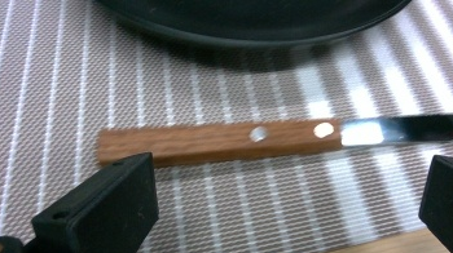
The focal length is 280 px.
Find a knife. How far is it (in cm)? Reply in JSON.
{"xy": [299, 132], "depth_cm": 11.6}
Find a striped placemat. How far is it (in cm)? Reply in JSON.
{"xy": [260, 207], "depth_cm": 11.3}
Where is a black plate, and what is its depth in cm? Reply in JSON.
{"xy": [247, 20], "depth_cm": 14.6}
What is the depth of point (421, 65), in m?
0.15
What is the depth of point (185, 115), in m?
0.13
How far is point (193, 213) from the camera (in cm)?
11.0
